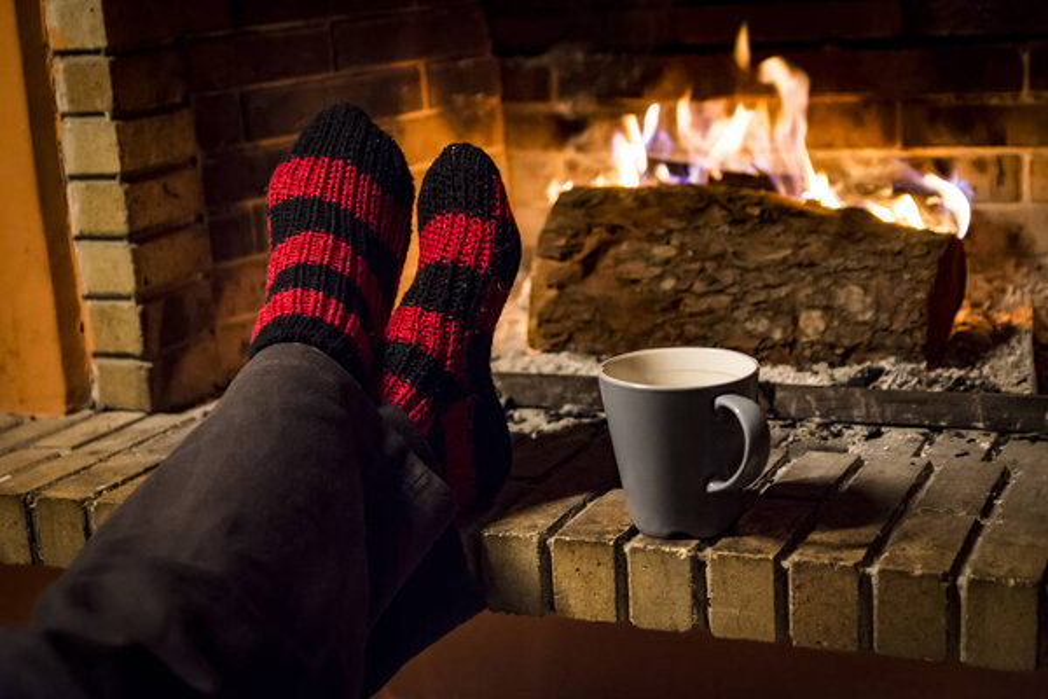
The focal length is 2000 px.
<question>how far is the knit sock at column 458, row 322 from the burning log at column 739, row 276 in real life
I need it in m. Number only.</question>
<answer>0.25</answer>
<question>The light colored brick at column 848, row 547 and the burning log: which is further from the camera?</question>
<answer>burning log</answer>
